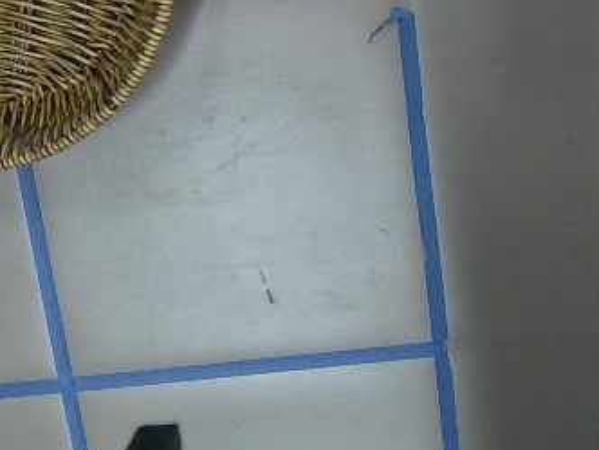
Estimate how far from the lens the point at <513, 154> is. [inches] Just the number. 18.4
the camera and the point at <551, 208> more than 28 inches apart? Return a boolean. False
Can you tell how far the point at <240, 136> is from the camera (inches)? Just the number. 19.0
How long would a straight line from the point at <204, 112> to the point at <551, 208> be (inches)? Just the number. 8.2
